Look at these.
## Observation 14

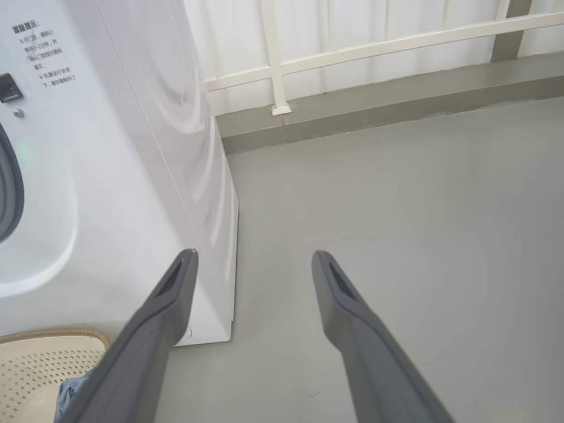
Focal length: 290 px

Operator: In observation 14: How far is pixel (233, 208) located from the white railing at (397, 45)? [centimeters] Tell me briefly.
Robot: The distance is about 80.0 centimetres.
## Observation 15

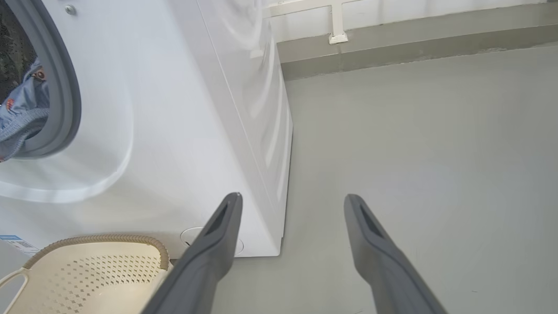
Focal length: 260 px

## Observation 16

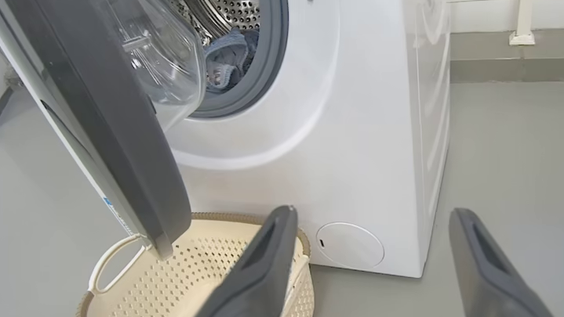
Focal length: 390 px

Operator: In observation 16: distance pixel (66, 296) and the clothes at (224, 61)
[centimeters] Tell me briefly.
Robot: That's roughly 51.0 centimetres.
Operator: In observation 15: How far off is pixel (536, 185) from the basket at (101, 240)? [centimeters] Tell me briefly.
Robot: I get 74.1 centimetres.
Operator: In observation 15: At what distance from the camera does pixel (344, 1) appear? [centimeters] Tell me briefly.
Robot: About 86.1 centimetres from the camera.
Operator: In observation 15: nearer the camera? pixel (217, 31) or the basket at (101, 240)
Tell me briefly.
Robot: Pixel (217, 31), by the look of it.
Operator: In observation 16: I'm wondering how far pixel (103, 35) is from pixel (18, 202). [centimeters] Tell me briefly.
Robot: Around 105.2 centimetres, point to point.
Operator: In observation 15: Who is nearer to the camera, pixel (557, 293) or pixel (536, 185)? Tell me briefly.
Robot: Pixel (557, 293), it seems.
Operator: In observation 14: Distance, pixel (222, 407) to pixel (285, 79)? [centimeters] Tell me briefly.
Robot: That's roughly 101.8 centimetres.
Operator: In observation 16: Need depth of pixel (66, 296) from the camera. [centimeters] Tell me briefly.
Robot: Estimated at 74.1 centimetres.
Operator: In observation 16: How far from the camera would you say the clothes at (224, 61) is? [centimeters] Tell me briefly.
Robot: Maybe 55.6 centimetres.
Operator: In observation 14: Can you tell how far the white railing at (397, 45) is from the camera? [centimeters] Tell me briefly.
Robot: The camera is 98.3 centimetres from the white railing at (397, 45).
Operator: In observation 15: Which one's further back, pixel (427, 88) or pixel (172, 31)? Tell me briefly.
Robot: Pixel (427, 88) is the farther one.
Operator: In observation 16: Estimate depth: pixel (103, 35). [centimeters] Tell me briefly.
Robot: The depth is 19.8 centimetres.
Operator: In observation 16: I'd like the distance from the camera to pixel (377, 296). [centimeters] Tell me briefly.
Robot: Around 54.1 centimetres.
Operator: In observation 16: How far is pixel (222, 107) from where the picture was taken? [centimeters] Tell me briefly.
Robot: The depth is 51.2 centimetres.
